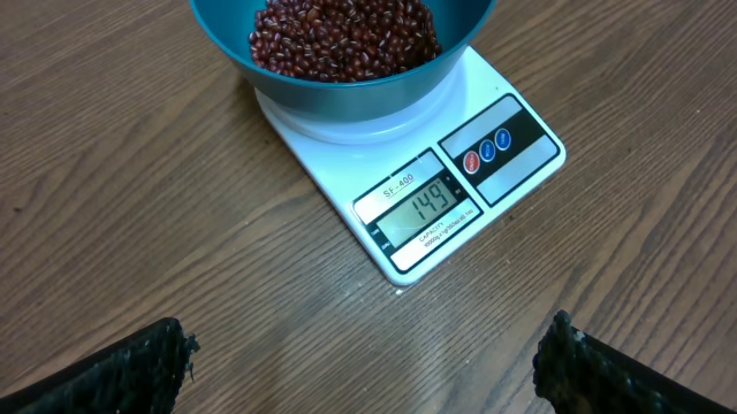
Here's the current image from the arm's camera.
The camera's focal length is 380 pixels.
range to the beans located at 344,32 from gripper tips:
7.8 inches
range to the bowl located at 344,102 from gripper tips:
5.0 inches
range to the scale located at 515,158 from gripper tips:
7.7 inches
